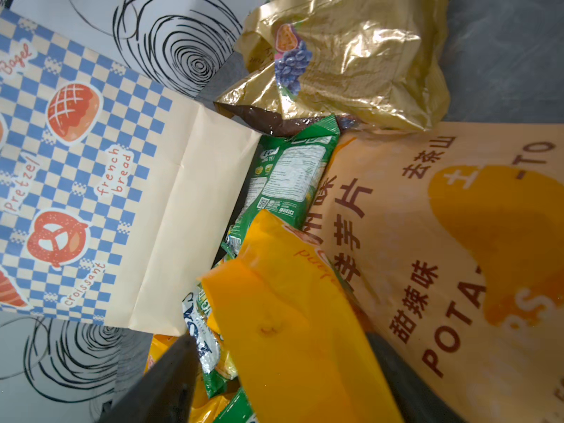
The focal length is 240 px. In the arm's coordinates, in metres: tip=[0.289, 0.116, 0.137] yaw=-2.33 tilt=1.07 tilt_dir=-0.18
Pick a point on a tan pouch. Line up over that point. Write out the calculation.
Tan pouch: at (478, 238)
Going straight down, the gripper lands at: (378, 327)
Error right in the image ≈ 0.065 m
Error up in the image ≈ 0.044 m
Image right, in the arm's axes = (cos(yaw), sin(yaw)) = (cos(-2.33), sin(-2.33)) = (-0.688, -0.725)
Image up, in the arm's axes = (-sin(yaw), cos(yaw)) = (0.725, -0.688)
Move = error right × image right + error up × image up = 0.065 × (-0.688, -0.725) + 0.044 × (0.725, -0.688) = (-0.013, -0.077) m
Target = tip + move = (0.289, 0.116) + (-0.013, -0.077) = (0.276, 0.039) m
Length of the move = √((-0.013)² + (-0.077)²) = 0.078 m
Lined up already (within 0.02 m)? 0.078 ≥ 0.02, so no
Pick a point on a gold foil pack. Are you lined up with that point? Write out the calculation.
Gold foil pack: at (350, 62)
Going straight down, the gripper lands at: (378, 327)
Error right in the image ≈ 0.016 m (measured in the arm's xy plane; from this camera angle, the point appears left of the landing spot)
Error up in the image ≈ 0.192 m
Image right, in the arm's axes = (cos(yaw), sin(yaw)) = (cos(-2.33), sin(-2.33)) = (-0.688, -0.725)
Image up, in the arm's axes = (-sin(yaw), cos(yaw)) = (0.725, -0.688)
Move = error right × image right + error up × image up = 0.016 × (-0.688, -0.725) + 0.192 × (0.725, -0.688) = (0.128, -0.144) m
Target = tip + move = (0.289, 0.116) + (0.128, -0.144) = (0.417, -0.028) m
Length of the move = √(0.128² + (-0.144)²) = 0.193 m
Lined up (within 0.02 m)? 0.193 ≥ 0.02, so no
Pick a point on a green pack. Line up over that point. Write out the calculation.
Green pack: at (288, 175)
Going straight down, the gripper lands at: (378, 327)
Error right in the image ≈ -0.065 m
Error up in the image ≈ 0.127 m
Image right, in the arm's axes = (cos(yaw), sin(yaw)) = (cos(-2.33), sin(-2.33)) = (-0.688, -0.725)
Image up, in the arm's axes = (-sin(yaw), cos(yaw)) = (0.725, -0.688)
Move = error right × image right + error up × image up = -0.065 × (-0.688, -0.725) + 0.127 × (0.725, -0.688) = (0.137, -0.040) m
Target = tip + move = (0.289, 0.116) + (0.137, -0.040) = (0.426, 0.076) m
Length of the move = √(0.137² + (-0.040)²) = 0.143 m
Lined up already (within 0.02 m)? 0.143 ≥ 0.02, so no
